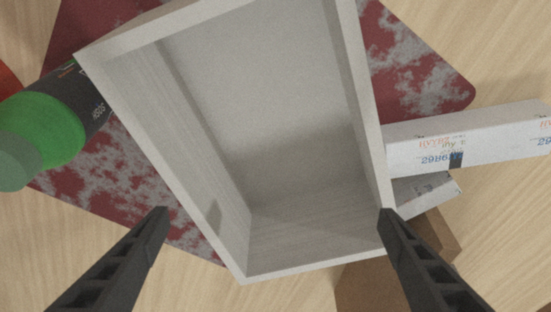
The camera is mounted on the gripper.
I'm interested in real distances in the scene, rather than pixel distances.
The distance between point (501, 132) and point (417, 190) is 8 cm.
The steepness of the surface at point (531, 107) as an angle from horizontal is 90°.
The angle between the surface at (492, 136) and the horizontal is 0°.
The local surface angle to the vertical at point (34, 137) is 25°.
